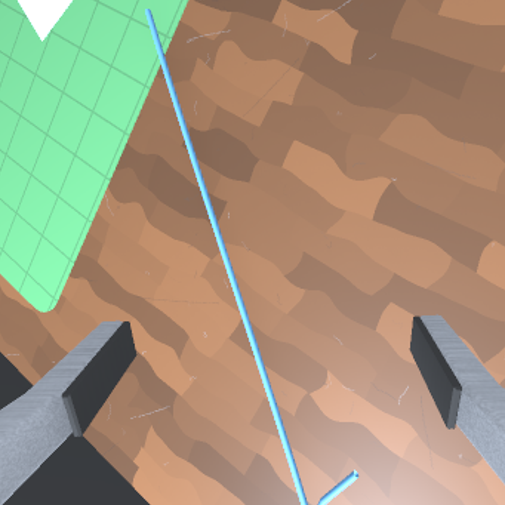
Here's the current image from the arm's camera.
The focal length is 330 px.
Query: Please estimate how far the spot at (262, 215) lies ahead of the gripper tips along its pointing axis.
a: 227mm b: 93mm c: 145mm
Result: b
Query: Up-down offset from the TCP line to the spot at (262, 215), per the wrist camera? Answer in millimetres. Roughly is fine.
Result: up by 7mm
Query: Along the line the hand is pointing, how far ahead of the fingertips does the spot at (202, 333) lie?
a: 136mm b: 84mm c: 361mm d: 222mm
Result: b
